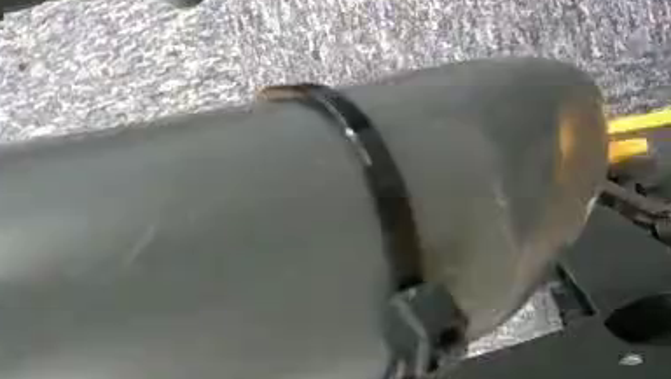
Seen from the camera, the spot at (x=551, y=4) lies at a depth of 0.555 m.
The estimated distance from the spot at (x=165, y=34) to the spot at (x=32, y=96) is 0.232 m.
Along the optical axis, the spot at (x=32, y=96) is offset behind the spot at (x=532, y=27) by 0.313 m.
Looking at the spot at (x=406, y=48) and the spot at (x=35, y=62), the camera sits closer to the spot at (x=406, y=48).
